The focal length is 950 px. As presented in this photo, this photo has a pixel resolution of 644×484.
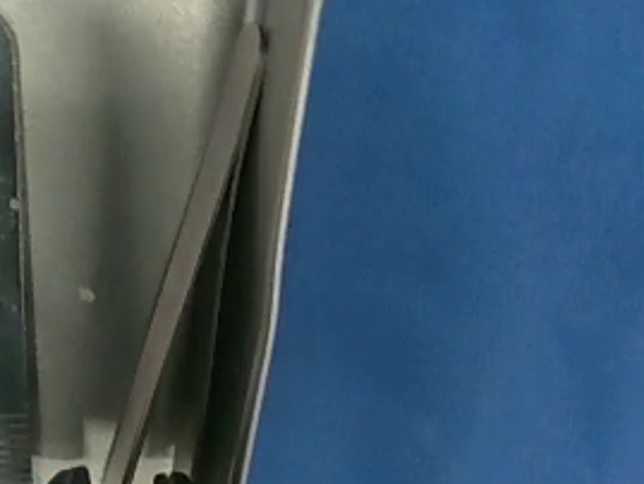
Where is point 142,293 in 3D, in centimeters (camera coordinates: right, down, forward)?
(-2.7, 0.8, 14.1)

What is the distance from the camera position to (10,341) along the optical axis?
0.453 feet

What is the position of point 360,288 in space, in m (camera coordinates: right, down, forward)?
(0.006, 0.007, 0.150)

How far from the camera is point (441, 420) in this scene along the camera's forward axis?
16.5 cm

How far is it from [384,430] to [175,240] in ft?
0.170

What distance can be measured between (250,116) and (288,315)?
0.033 m

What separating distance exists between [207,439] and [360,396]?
0.087 ft

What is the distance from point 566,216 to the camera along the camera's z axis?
6.06 inches

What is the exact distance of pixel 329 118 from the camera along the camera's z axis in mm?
138

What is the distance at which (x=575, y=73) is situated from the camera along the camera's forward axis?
145 mm

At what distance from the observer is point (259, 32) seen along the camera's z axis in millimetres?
129

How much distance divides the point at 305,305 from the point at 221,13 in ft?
0.152

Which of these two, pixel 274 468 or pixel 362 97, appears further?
pixel 274 468

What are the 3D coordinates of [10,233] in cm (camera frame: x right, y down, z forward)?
(-4.4, -0.2, 13.2)

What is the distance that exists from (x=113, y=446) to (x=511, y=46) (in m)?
0.084

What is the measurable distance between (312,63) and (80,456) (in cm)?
7.2

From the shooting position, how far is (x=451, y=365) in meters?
0.160

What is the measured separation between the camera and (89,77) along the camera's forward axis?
12.6 cm

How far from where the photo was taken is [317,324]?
15.1cm
